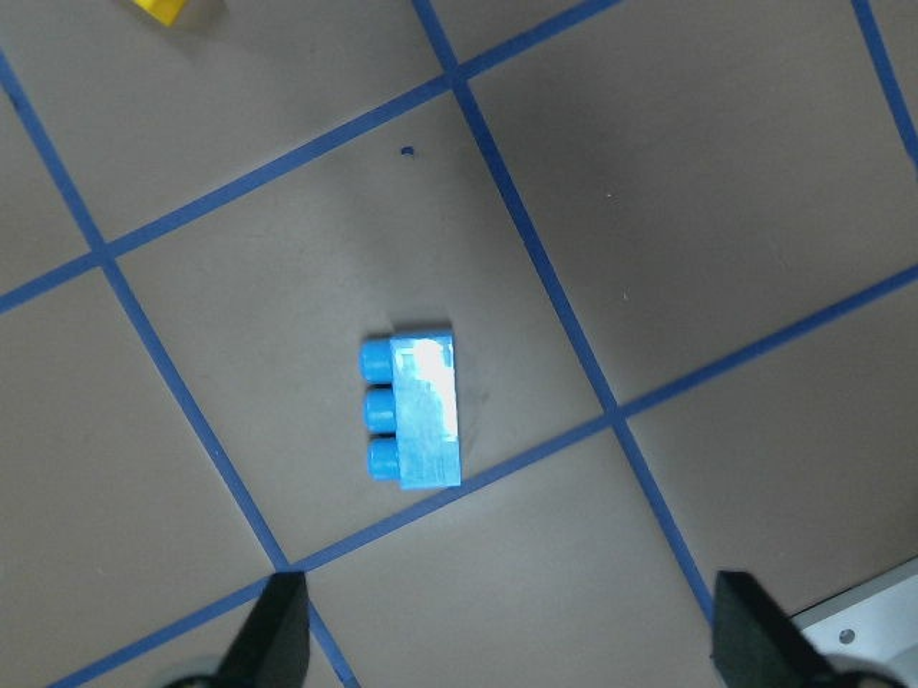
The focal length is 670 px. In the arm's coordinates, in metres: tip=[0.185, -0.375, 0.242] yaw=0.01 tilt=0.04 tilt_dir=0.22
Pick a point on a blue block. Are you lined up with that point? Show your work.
Blue block: at (412, 409)
Going straight down, the gripper lands at: (468, 398)
Offset right in the image ≈ -0.034 m
Offset up in the image ≈ -0.001 m
Image right, in the arm's axes = (cos(yaw), sin(yaw)) = (cos(0.01), sin(0.01)) = (1.000, 0.010)
Image up, in the arm's axes = (-sin(yaw), cos(yaw)) = (-0.010, 1.000)
Move = offset right × image right + offset up × image up = -0.034 × (1.000, 0.010) + (-0.001) × (-0.010, 1.000) = (-0.034, -0.001) m
New position = tip + move = (0.185, -0.375) + (-0.034, -0.001) = (0.151, -0.376) m
Distance to move = √((-0.034)² + (-0.001)²) = 0.034 m
Lined up (within 0.02 m)? 0.034 ≥ 0.02, so no
